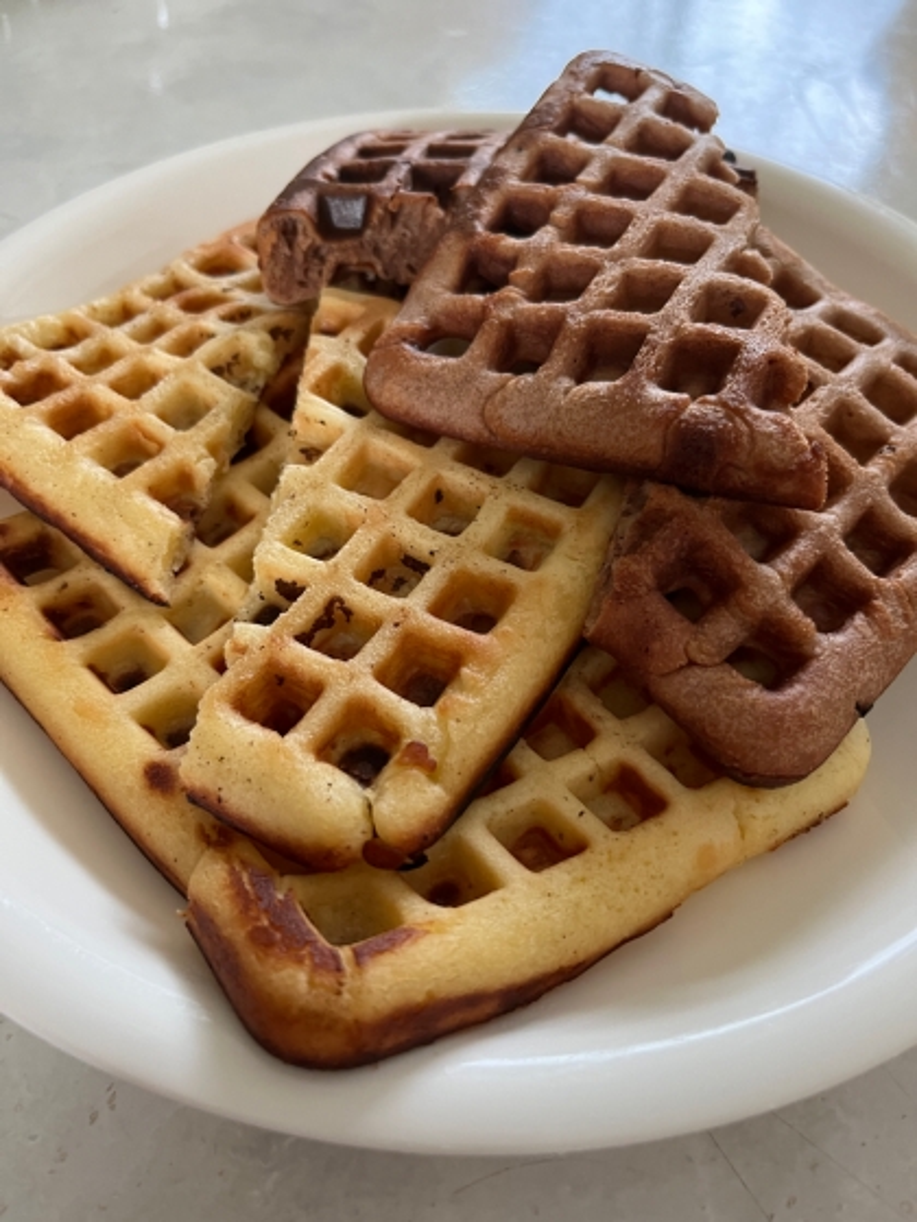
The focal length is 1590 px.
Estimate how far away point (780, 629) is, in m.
0.306
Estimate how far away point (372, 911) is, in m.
0.293
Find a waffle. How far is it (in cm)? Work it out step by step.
Position in the image: (496, 880)
Edges: (234, 998), (863, 729)
Size in pixels = √((863 - 234)² + (998 - 729)²) = 684 px
Actual size ≈ 12.5 cm
Depth = focal length · actual size / size in pixels = 1590 · 12.5 / 684 = 29.1 cm
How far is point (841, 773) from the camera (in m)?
0.313
